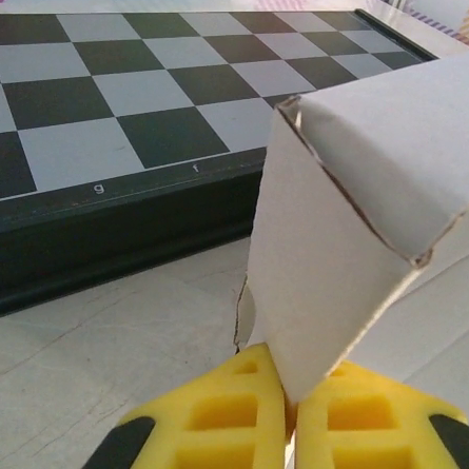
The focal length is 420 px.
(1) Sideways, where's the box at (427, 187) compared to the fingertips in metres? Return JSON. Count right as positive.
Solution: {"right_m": 0.015}
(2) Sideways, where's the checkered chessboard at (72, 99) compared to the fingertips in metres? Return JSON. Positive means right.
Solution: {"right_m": -0.101}
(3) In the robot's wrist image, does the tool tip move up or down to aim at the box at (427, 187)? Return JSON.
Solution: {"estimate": "up"}
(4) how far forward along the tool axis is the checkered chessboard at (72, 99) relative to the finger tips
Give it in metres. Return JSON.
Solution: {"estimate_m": 0.129}
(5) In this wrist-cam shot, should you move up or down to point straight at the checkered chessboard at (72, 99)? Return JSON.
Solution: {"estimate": "up"}
